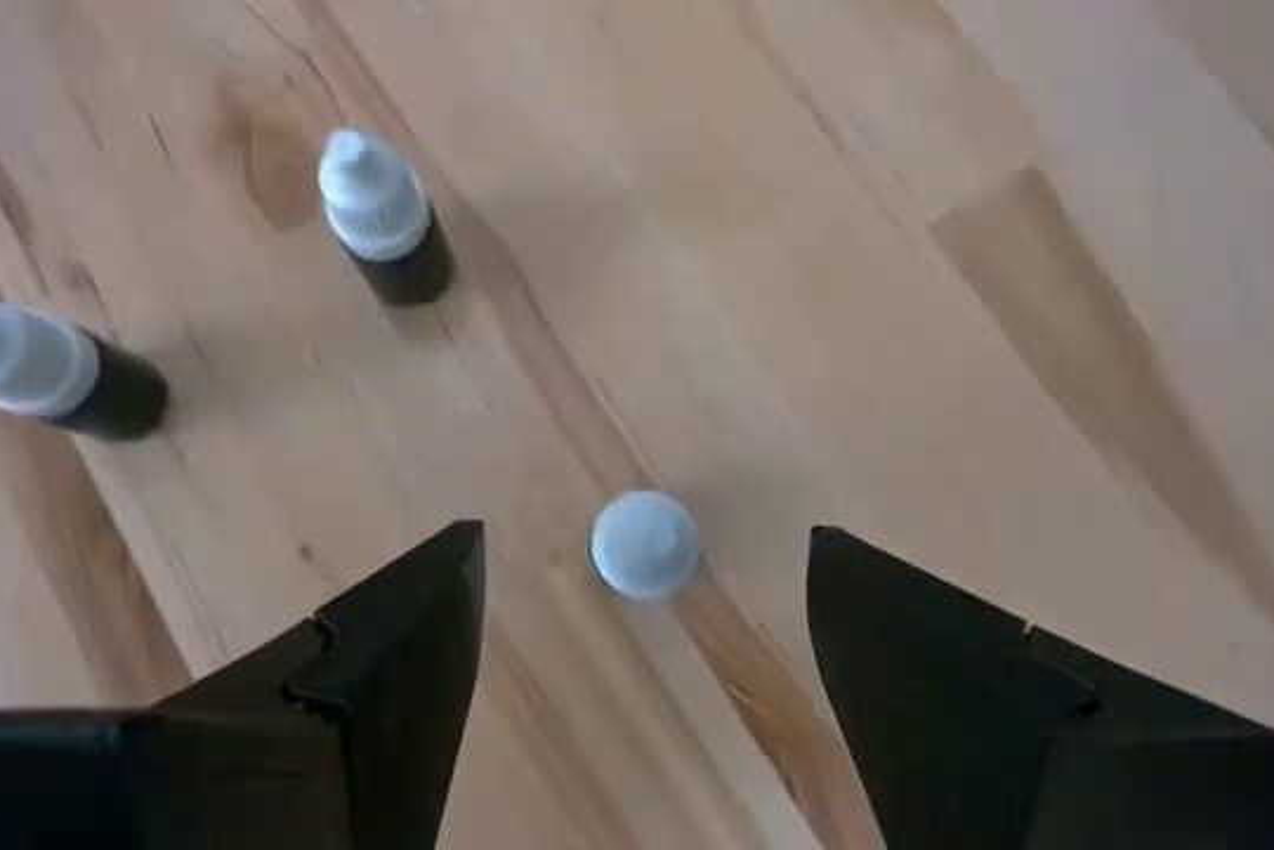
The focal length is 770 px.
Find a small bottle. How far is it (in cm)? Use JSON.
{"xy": [53, 376], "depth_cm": 12.8}
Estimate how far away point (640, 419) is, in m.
0.162
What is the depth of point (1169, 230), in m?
0.175
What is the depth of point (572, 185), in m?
0.171
